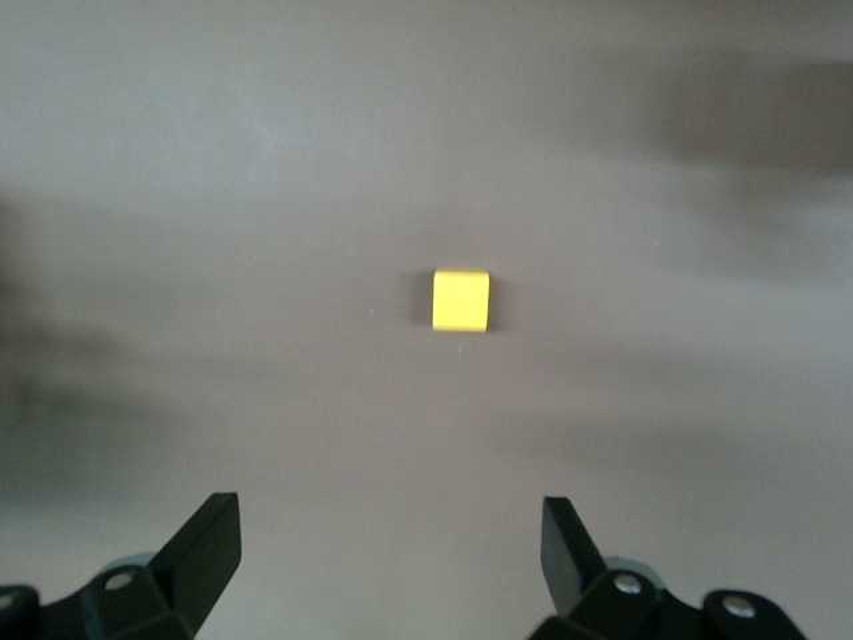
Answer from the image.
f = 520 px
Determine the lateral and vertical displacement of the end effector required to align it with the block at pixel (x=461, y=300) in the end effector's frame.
1.7 in right and 1.7 in up
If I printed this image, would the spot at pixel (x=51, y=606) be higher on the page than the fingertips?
no
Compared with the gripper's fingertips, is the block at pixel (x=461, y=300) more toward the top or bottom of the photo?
top
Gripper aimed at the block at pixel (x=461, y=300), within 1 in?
no
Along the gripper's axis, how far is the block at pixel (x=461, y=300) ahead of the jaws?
approx. 12.5 in
